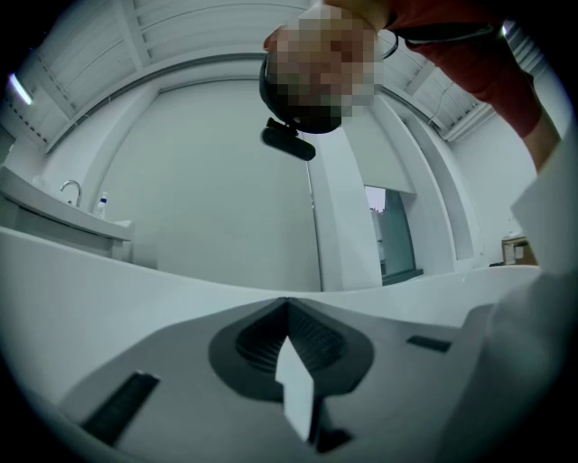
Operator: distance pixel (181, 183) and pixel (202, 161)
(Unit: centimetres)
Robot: 17.7 cm
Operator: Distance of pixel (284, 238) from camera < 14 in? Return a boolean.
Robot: false
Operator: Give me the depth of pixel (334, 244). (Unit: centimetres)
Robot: 53.5 cm
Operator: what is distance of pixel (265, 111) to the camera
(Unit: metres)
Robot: 0.860 m
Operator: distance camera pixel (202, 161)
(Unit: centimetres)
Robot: 65.8 cm
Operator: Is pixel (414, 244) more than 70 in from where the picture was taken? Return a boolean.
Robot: false
